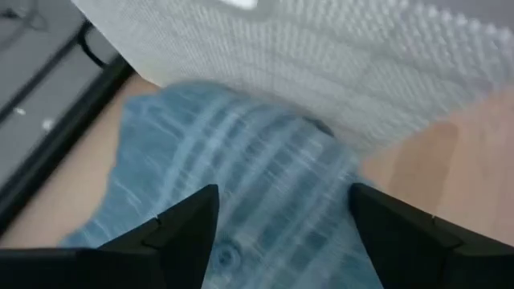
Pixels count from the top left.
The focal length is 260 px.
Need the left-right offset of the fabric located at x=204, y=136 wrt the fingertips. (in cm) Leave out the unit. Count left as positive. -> 3.7
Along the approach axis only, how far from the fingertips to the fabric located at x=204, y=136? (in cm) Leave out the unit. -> 2.3
